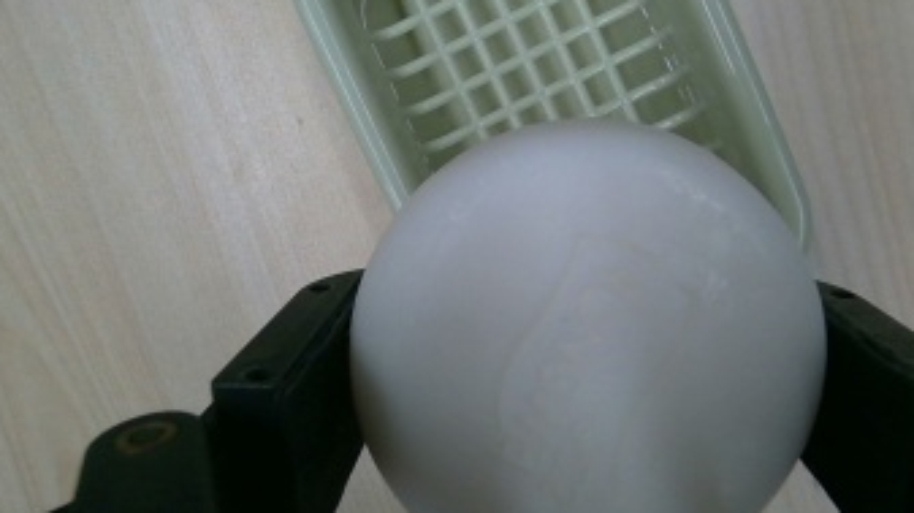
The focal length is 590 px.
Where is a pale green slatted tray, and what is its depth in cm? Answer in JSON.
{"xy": [486, 36], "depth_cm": 14.5}
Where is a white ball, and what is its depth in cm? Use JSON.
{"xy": [589, 321], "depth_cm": 6.8}
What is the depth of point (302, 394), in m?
0.069
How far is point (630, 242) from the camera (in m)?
0.068
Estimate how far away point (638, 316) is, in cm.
6.8
